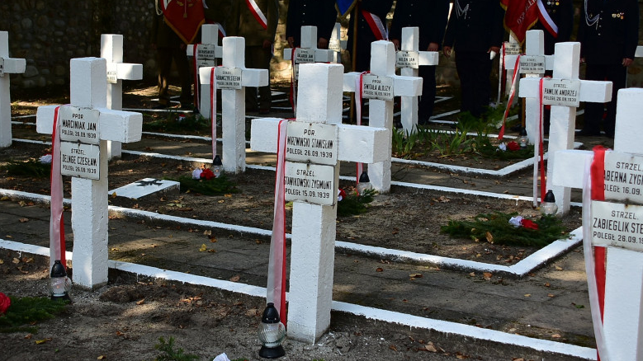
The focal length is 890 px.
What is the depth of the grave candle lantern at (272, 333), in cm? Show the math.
Opposite edges: (271, 302), (271, 358)
Actual size ≈ 26.9 cm
Size in the image = 358 - 302 = 56 px
Depth = focal length * actual size / size in the image = 890 * 26.9 / 56 = 427.5 cm
